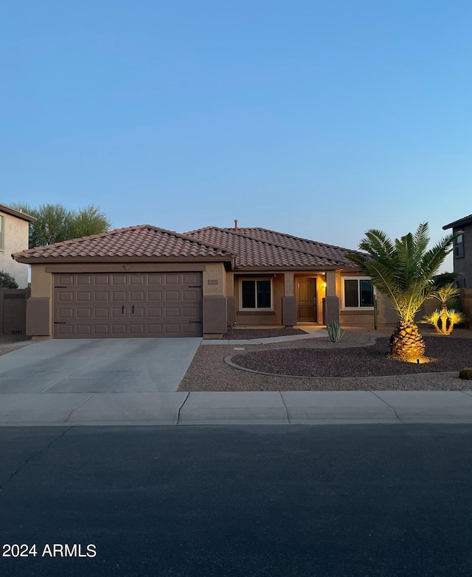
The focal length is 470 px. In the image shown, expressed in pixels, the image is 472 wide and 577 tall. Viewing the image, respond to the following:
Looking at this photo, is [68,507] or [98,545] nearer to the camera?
[98,545]

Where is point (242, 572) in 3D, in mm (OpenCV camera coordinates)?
(44, 2014, 3334)

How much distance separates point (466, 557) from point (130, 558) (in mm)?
2510

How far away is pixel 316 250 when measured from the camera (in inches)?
1005

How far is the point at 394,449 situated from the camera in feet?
19.7

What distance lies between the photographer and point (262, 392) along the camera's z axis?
9164mm

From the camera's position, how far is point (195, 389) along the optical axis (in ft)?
31.1

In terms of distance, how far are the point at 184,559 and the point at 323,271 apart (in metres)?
19.3

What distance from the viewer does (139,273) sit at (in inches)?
698

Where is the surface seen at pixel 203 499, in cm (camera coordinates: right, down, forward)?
(-32, 205, 457)

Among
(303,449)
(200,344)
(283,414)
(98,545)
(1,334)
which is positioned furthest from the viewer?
(1,334)

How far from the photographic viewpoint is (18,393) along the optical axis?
9305 mm

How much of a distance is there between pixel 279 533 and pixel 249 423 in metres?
3.53

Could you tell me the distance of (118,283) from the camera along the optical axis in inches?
698

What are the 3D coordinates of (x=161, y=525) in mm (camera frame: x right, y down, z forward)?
(-636, 2033, 4047)

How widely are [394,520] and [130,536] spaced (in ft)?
7.38

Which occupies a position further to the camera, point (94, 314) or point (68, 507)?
point (94, 314)

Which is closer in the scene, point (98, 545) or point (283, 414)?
point (98, 545)

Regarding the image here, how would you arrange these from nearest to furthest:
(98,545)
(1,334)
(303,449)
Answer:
(98,545)
(303,449)
(1,334)

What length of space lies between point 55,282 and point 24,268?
12.6 m

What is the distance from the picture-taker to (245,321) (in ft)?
75.2

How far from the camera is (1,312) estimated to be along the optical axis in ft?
65.2

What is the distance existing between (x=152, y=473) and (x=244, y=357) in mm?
7836
